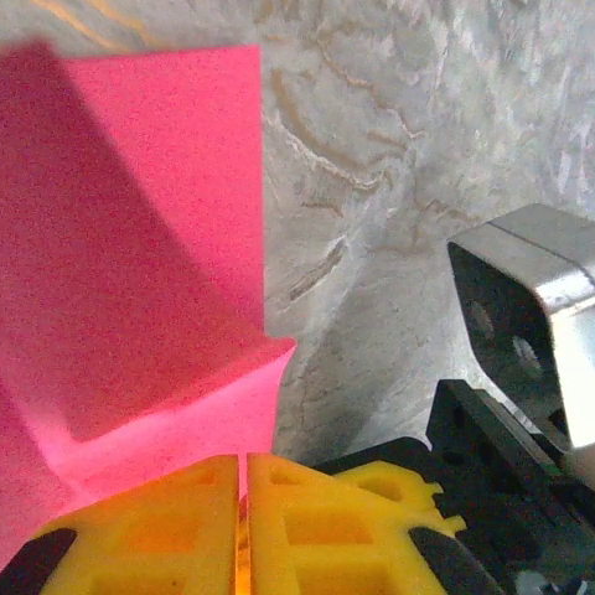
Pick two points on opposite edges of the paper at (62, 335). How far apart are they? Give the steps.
True size ≈ 7.3 cm
Opposite edges: (62, 63), (62, 507)
Size in pixels = 507 − 63 = 444 px
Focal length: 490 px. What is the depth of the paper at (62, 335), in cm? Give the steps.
Depth = focal length × true size / size in pixels = 490 × 7.3 / 444 = 8.1 cm
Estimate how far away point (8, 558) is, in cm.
8.2
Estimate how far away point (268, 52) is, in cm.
9.0
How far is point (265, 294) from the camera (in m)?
0.112
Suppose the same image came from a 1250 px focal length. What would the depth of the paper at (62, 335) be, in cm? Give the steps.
Depth = focal length × true size / size in pixels = 1250 × 7.3 / 444 = 20.6 cm
